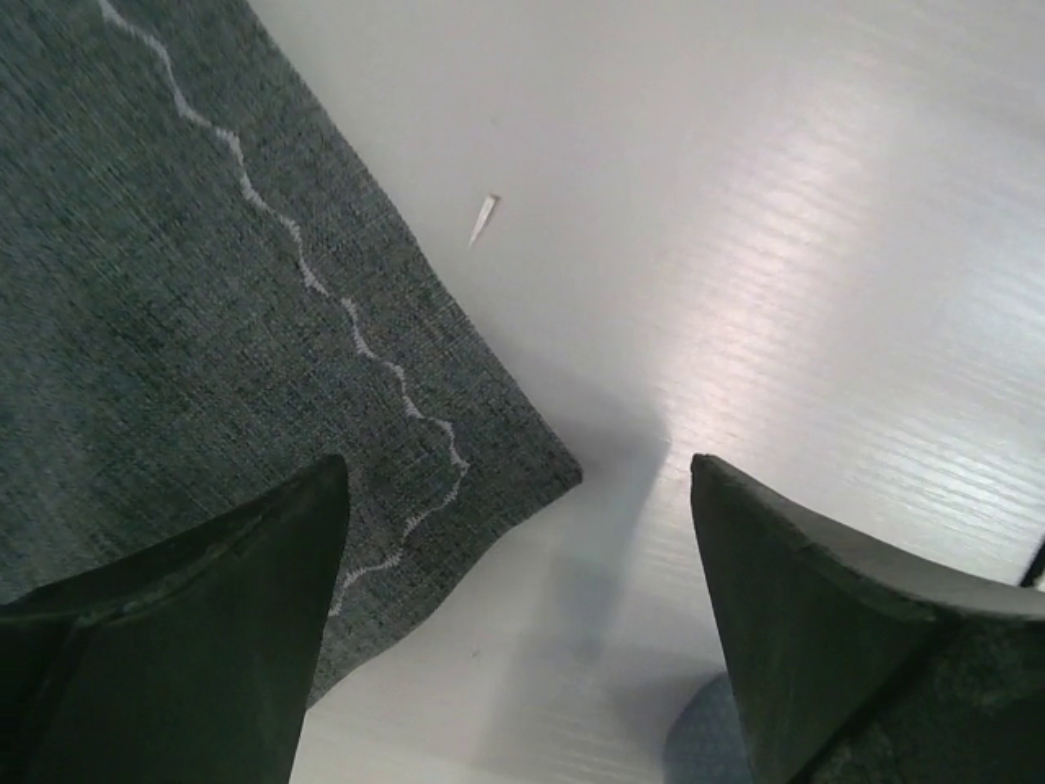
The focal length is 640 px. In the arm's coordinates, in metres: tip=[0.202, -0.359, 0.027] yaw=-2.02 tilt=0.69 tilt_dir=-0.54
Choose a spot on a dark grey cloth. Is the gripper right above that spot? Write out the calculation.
Dark grey cloth: at (226, 314)
Going straight down, the gripper lands at: (515, 459)
Gap right in the picture ~ -0.067 m
Gap up in the picture ~ 0.038 m
Picture right, in the arm's axes = (cos(yaw), sin(yaw)) = (cos(-2.02), sin(-2.02)) = (-0.434, -0.901)
Picture up, in the arm's axes = (-sin(yaw), cos(yaw)) = (0.901, -0.434)
Move = gap right * picture right + gap up * picture up = -0.067 * (-0.434, -0.901) + 0.038 * (0.901, -0.434) = (0.063, 0.044) m
Target = tip + move = (0.202, -0.359) + (0.063, 0.044) = (0.265, -0.315) m
Length of the move = sqrt(0.063**2 + 0.044**2) = 0.077 m
Lined up (within 0.02 m)? 0.077 >= 0.02, so no
